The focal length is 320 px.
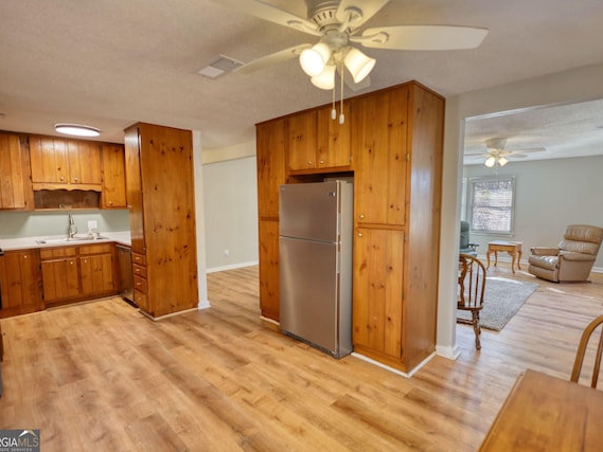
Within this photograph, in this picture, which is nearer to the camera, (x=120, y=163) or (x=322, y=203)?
(x=322, y=203)

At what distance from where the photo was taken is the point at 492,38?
173 cm

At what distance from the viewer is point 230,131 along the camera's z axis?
13.5 feet

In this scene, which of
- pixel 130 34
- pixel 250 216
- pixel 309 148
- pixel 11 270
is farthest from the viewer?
pixel 250 216

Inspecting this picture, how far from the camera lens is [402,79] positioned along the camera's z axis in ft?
7.64

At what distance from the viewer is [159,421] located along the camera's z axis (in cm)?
208

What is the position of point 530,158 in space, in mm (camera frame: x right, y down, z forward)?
(4828, -1429, 6482)

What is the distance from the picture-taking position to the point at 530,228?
6902 mm

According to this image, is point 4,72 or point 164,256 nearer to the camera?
point 4,72

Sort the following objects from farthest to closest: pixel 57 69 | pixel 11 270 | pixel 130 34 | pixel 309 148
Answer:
pixel 11 270, pixel 309 148, pixel 57 69, pixel 130 34

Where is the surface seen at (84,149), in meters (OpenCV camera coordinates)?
(-3.12, -1.10, 4.64)

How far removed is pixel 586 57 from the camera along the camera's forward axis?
194 cm

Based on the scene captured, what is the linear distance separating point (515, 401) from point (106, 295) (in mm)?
5102

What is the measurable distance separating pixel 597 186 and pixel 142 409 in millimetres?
8157

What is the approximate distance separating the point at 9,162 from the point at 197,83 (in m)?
3.34

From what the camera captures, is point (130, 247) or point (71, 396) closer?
point (71, 396)

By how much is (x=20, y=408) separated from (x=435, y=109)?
380cm

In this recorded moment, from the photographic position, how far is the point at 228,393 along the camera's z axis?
237 centimetres

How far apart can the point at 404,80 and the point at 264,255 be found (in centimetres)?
233

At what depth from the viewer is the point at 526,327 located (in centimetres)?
346

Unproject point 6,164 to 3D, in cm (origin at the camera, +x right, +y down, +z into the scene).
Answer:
(-370, -77, 409)

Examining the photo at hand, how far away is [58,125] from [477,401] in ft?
16.2

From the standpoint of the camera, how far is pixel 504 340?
3164mm
